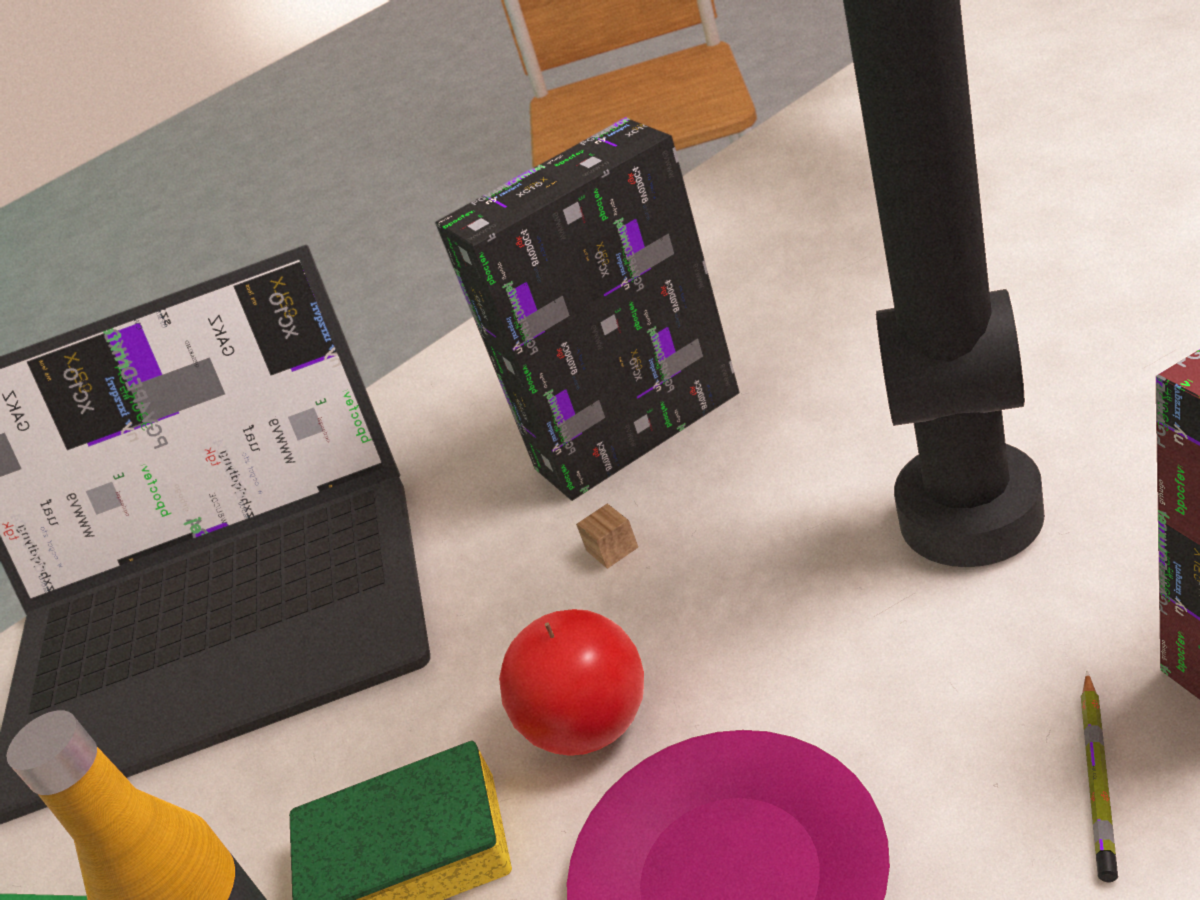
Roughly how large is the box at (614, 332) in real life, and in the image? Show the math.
Physical size: about 22.3 cm
Endpoints: (545, 161), (660, 443)
Apparent size = sqrt((660 - 545)^2 + (443 - 161)^2) = 305 px
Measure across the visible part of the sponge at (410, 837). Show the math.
Physical size: about 11.7 cm
Endpoints: (292, 882), (498, 804)
Apparent size = sqrt((498 - 292)^2 + (882 - 804)^2) = 220 px
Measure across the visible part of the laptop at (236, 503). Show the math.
Physical size: about 30.8 cm
Endpoints: (12, 586), (389, 447)
Apparent size = sqrt((389 - 12)^2 + (586 - 447)^2) = 402 px
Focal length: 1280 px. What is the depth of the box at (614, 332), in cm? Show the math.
Distance = focal length * physical size / apparent size = 1280 * 22.3 / 305 = 93.6 cm
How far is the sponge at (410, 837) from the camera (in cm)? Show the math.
Distance = focal length * physical size / apparent size = 1280 * 11.7 / 220 = 68.1 cm
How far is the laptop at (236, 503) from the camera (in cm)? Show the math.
Distance = focal length * physical size / apparent size = 1280 * 30.8 / 402 = 98.1 cm
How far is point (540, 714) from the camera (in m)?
0.697
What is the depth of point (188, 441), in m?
0.967
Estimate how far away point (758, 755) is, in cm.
68.8
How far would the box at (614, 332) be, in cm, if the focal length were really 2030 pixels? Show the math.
Distance = focal length * physical size / apparent size = 2030 * 22.3 / 305 = 148.4 cm
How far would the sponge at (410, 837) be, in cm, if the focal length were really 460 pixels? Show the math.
Distance = focal length * physical size / apparent size = 460 * 11.7 / 220 = 24.5 cm
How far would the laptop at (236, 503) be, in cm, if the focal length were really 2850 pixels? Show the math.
Distance = focal length * physical size / apparent size = 2850 * 30.8 / 402 = 218.4 cm
